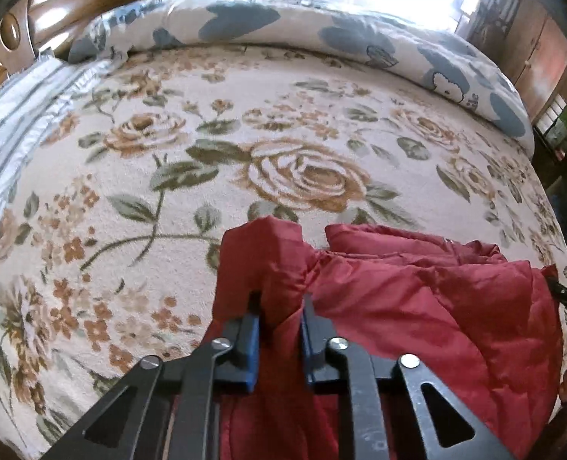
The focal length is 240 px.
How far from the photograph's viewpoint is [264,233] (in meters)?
0.125

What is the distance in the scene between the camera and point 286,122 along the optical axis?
0.347m

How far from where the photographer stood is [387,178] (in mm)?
317

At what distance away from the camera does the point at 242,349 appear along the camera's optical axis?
7.5 cm

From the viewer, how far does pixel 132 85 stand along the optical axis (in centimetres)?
38.3

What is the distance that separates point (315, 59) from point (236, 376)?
69.5cm

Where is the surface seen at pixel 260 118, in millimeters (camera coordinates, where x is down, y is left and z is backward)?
(-178, 35, -345)

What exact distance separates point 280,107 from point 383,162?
193mm

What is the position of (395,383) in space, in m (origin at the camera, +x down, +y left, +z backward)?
(0.051, -0.039, -0.061)

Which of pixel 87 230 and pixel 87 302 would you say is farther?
pixel 87 230

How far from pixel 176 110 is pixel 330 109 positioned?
0.271m

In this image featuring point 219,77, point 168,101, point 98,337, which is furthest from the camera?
point 219,77

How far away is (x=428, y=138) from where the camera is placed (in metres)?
0.401

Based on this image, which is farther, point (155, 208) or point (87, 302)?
point (155, 208)

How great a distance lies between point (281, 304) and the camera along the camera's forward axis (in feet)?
0.351

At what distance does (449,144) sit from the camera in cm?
41.2

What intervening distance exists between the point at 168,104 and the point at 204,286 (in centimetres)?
33.8

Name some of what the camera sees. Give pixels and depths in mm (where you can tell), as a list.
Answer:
- striped pillow (19,103)
- floral bed cover (251,133): 323 mm
- blue-and-white rolled duvet (328,37)
- red quilted jacket (424,305)
